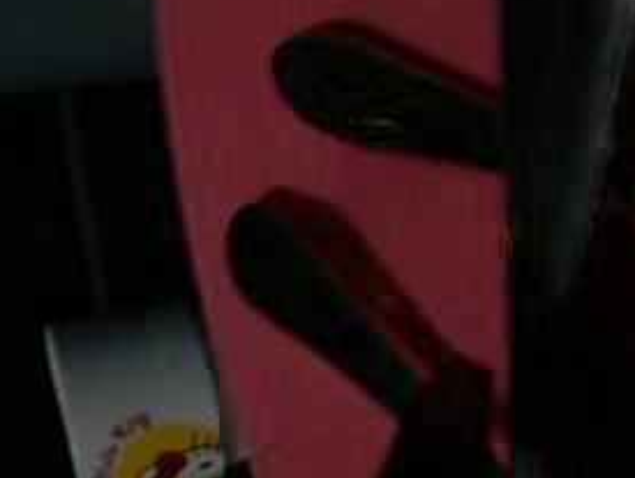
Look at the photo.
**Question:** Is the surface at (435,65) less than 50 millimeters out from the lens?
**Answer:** no

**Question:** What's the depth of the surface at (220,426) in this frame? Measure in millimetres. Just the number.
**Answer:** 399

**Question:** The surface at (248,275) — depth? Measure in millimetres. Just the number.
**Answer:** 154

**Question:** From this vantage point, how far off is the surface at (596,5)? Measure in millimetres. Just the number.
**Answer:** 74

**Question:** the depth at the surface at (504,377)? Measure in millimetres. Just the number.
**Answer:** 104

